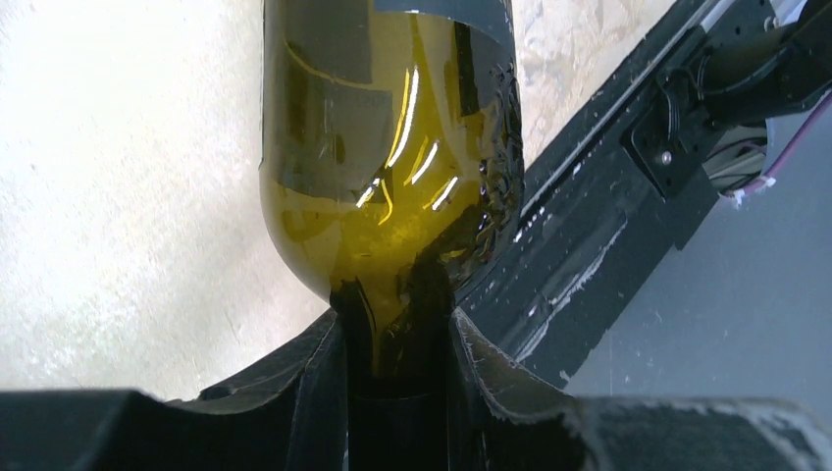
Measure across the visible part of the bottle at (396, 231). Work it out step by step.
Actual span ≈ 6.4 cm
Edge pixels: (269, 231), (515, 231)
Apparent span = 515 - 269 = 246 px
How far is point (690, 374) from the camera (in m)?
0.368
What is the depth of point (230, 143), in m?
0.224
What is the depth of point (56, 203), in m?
0.197
